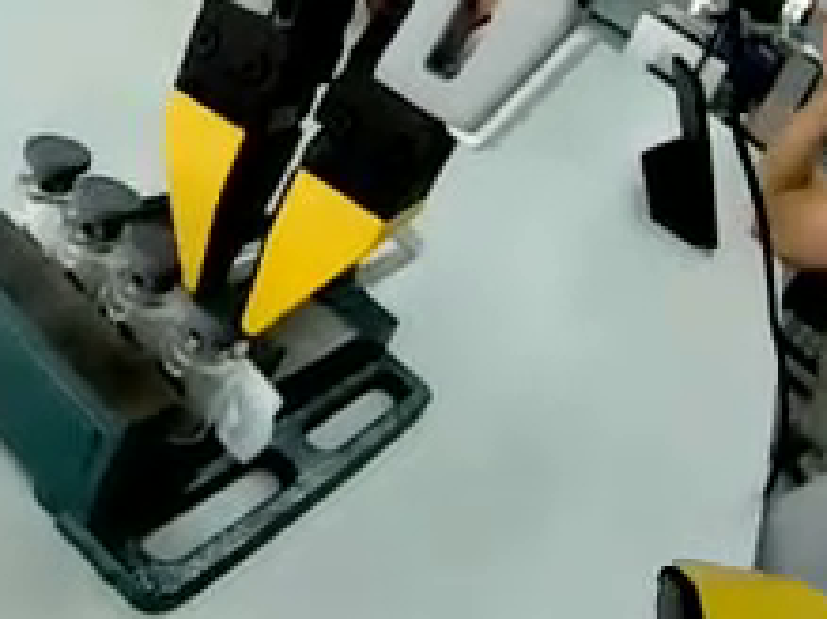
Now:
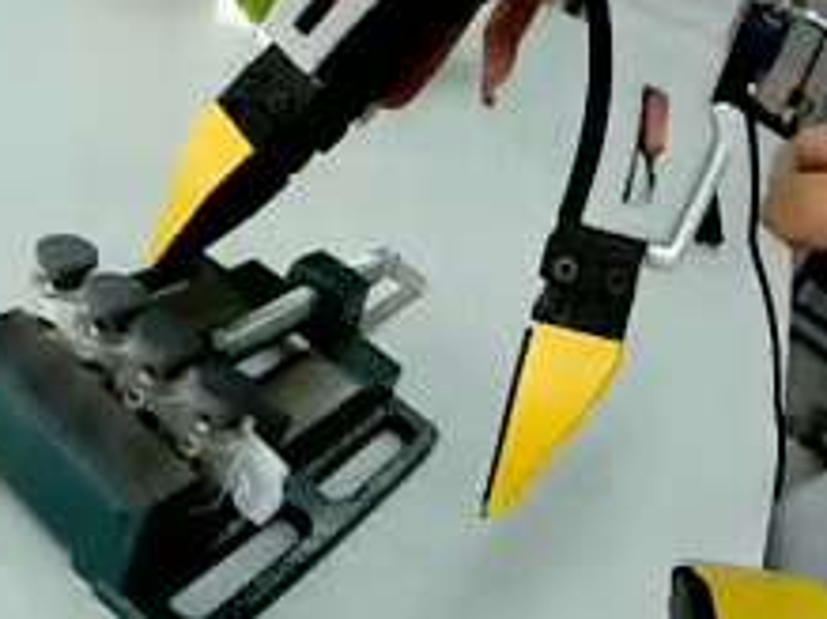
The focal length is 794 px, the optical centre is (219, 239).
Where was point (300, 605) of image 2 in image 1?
[281, 558]
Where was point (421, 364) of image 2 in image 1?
[415, 320]
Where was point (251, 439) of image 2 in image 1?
[243, 363]
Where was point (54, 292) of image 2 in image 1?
[40, 194]
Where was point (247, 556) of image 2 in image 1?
[226, 501]
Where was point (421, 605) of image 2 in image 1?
[407, 569]
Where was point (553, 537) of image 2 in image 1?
[543, 512]
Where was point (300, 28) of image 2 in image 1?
moved
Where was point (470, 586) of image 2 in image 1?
[458, 554]
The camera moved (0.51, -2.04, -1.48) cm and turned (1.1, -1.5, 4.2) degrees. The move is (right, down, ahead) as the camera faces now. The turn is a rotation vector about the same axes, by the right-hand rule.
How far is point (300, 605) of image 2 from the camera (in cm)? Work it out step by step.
Match in image 1: (281, 558)
Lens distortion: too large to triangulate
Estimated depth ≈ 23.1 cm
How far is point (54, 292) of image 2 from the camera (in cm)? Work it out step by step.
Match in image 1: (40, 194)
Lens distortion: small
Without the rotation = (40, 194) rotated by (-1.1, 1.5, -4.2) degrees = (60, 222)
Disparity in y = 222 − 292 = -70 px
Pixels from centre = 222 − 239 = -17 px
Depth = (focal length × move down − pixels from centre × move ahead) ÷ disparity = (794 × (-2.04) − (-17) × (-1.48)) ÷ (-70) = (-1619.76 − 25.16) ÷ (-70) = -1644.92 ÷ (-70) = 23.5 cm
